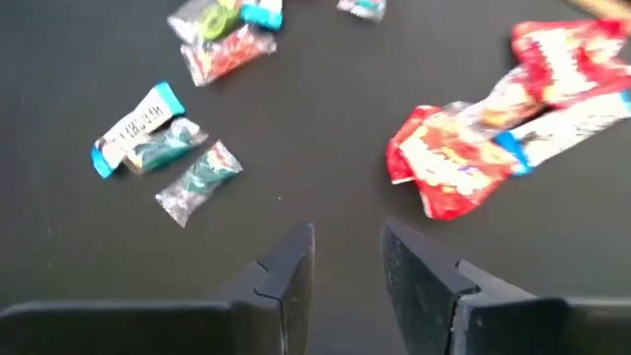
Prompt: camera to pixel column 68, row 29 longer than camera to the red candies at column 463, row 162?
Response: yes

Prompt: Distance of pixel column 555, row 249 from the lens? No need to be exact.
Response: Around 23 centimetres.

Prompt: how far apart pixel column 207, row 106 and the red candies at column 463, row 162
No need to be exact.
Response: The distance is about 22 centimetres.

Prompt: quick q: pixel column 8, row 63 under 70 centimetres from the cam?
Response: yes

